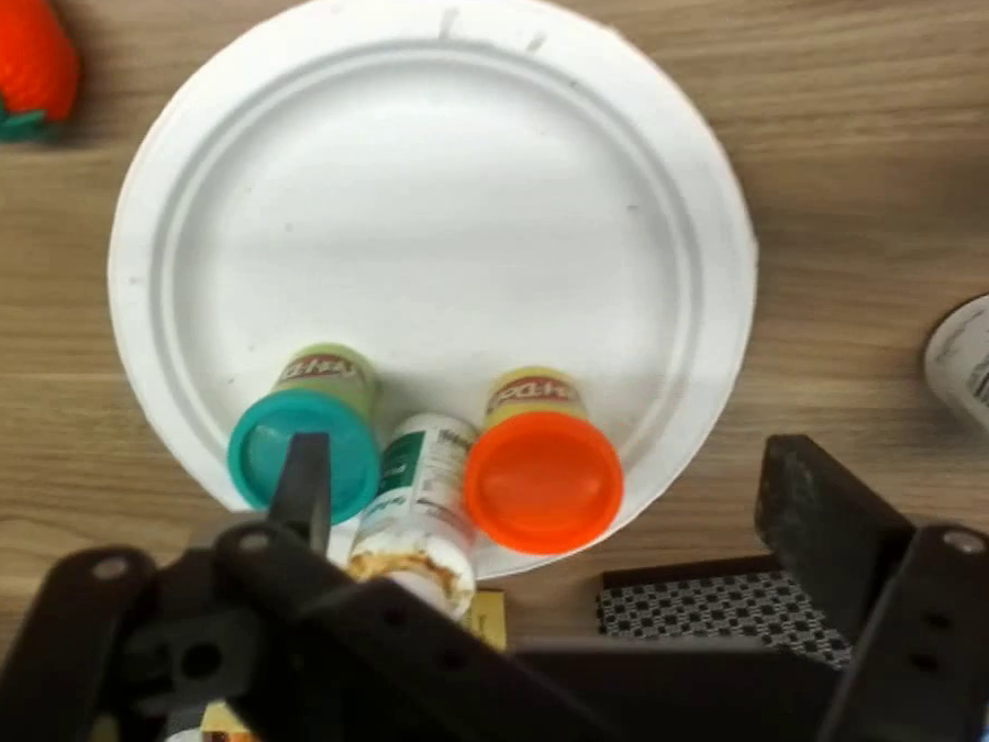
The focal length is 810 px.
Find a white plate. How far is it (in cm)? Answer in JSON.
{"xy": [433, 188], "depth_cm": 27.3}
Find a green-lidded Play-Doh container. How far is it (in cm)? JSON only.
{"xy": [321, 397], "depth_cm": 25.7}
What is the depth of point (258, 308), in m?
0.300
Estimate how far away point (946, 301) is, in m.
0.276
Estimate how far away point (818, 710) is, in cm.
8.6
